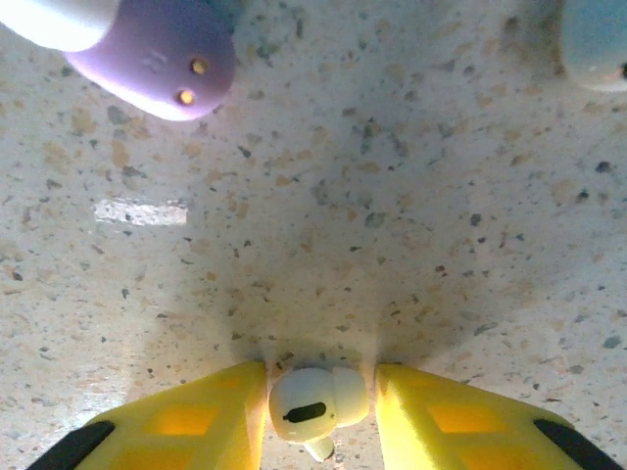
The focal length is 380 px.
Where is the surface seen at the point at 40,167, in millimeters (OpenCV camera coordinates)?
(-47, -12, 65)

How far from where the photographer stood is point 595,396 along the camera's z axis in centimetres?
9.3

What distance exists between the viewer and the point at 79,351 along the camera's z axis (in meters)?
0.090

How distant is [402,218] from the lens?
68 mm

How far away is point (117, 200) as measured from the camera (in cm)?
6.8

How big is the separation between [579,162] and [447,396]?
0.047 metres

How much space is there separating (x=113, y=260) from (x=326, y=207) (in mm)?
44

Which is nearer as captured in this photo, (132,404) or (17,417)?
(132,404)

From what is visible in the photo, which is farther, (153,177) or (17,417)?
(17,417)

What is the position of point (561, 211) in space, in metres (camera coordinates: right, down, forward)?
(0.043, -0.005, 0.066)

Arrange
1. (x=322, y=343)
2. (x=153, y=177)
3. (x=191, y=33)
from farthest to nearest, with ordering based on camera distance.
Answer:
(x=322, y=343)
(x=153, y=177)
(x=191, y=33)

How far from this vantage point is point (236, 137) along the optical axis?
0.200ft

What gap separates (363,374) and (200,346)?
0.128 ft

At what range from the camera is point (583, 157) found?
2.40 inches

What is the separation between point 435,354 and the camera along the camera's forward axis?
0.087 meters

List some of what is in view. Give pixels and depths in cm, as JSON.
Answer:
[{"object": "purple earbud", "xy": [162, 59], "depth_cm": 4.3}, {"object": "white earbud", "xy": [312, 403], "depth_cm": 8.5}]

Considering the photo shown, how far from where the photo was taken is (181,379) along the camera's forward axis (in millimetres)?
95
